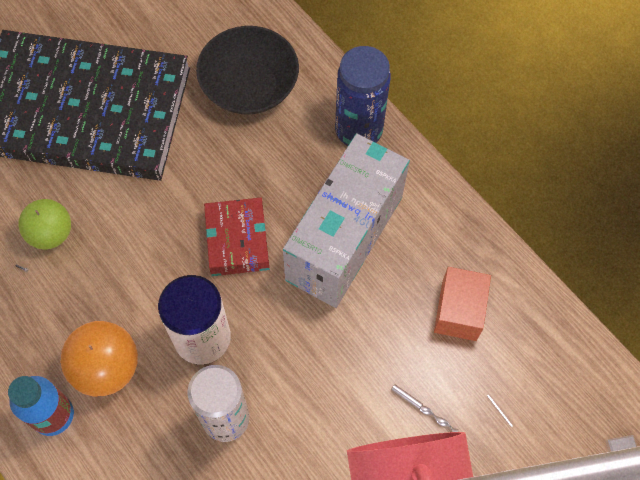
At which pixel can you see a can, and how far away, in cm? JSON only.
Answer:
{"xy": [219, 402], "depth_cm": 88.9}

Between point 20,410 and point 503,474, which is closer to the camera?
point 503,474

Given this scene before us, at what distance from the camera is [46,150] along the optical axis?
3.669 ft

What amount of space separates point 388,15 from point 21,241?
116.8 cm

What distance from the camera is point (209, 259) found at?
106.2cm

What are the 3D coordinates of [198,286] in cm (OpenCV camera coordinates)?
(-12.7, 4.9, 94.9)

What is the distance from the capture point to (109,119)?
3.727 ft

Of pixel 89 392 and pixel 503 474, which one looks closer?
pixel 503 474

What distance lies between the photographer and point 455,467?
1.925ft

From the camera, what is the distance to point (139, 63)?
3.835 feet

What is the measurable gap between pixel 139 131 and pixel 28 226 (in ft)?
0.595

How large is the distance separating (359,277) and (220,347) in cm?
18.9

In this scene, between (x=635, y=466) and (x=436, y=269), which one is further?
(x=436, y=269)

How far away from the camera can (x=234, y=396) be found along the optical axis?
2.926 feet

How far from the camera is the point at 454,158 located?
1882mm

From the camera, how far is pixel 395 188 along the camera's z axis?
1.038 metres

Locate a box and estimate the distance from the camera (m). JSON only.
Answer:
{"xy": [345, 220], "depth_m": 1.003}

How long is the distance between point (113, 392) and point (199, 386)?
0.482 ft

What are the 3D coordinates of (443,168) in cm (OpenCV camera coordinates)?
(15.5, -9.0, 114.3)
